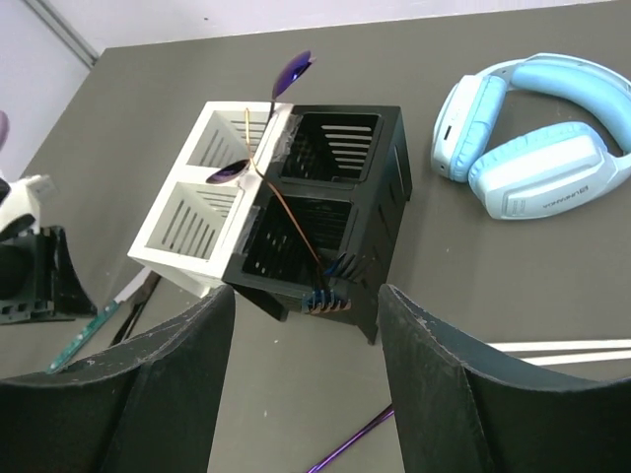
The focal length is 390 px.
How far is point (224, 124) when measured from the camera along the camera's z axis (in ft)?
1.41

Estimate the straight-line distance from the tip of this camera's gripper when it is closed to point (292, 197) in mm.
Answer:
195

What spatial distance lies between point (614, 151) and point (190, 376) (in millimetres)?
475

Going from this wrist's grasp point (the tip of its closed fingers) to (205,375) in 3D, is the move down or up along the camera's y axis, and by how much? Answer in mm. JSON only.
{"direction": "down", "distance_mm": 18}

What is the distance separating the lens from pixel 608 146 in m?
0.40

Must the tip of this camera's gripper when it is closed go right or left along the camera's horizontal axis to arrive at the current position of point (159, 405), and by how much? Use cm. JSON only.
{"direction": "left", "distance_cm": 2.7}

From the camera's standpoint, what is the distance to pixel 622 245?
1.171 feet

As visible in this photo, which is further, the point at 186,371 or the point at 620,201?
the point at 620,201

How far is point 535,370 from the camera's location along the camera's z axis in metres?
0.07

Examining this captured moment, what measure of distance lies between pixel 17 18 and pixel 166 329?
3.056 ft

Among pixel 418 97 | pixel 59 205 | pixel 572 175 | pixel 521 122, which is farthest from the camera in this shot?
pixel 59 205

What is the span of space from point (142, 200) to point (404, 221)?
0.39 meters

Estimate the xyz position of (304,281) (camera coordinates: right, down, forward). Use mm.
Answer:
(-12, 44, 411)

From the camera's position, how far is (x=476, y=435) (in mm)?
62

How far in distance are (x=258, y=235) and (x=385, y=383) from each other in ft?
0.60

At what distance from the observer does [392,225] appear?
38.6 cm

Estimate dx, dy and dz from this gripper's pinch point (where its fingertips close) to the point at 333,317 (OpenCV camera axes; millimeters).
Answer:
(22, 59, 242)

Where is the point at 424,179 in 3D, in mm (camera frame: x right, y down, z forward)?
(127, -70, 451)

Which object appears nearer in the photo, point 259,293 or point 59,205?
point 259,293

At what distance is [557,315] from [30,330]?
641 mm

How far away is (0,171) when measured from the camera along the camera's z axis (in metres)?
0.73

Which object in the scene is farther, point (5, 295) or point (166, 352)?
point (5, 295)

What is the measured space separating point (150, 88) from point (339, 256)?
23.87 inches

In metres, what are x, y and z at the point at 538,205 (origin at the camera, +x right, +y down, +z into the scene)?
(0.201, -0.031, 0.345)

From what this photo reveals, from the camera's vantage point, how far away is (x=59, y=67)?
801 millimetres

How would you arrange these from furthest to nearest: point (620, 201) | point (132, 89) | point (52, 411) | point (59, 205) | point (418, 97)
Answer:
1. point (132, 89)
2. point (59, 205)
3. point (418, 97)
4. point (620, 201)
5. point (52, 411)

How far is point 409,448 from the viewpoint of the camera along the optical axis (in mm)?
103
